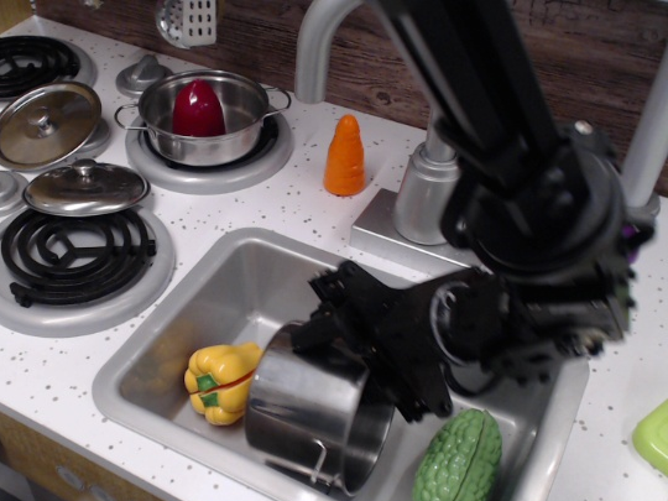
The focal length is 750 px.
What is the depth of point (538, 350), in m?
0.313
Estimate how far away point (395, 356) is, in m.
0.386
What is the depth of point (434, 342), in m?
0.349
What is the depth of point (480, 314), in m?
0.336
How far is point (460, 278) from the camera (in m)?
0.371
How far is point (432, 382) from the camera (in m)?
0.402
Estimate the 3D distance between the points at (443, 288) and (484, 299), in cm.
2.5
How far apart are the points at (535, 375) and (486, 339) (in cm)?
3.6
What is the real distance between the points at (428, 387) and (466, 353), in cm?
5.1
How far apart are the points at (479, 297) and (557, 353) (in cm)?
4.3
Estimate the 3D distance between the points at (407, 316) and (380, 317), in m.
0.021
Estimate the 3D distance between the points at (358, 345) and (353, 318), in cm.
1.6
